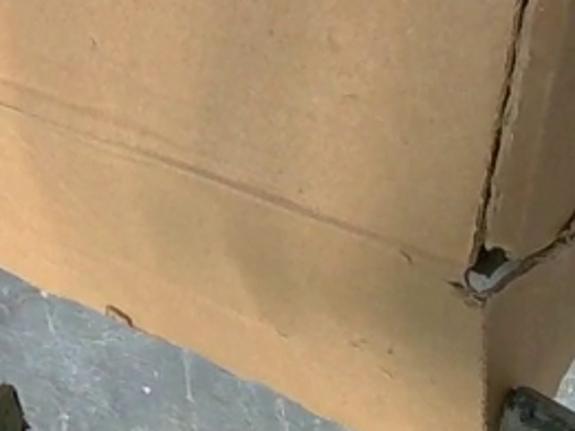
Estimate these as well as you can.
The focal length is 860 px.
**am i right that point column 287, row 245 is further from camera than point column 47, row 67**
Nope.

**am i right that point column 155, row 368 is further from camera than point column 307, row 29**
Yep.

**am i right that point column 369, row 238 is further from camera than point column 109, row 247**
Nope.

**How far from the camera would you say point column 100, row 183 is (centimetres)? Leave out the unit.**
18.0

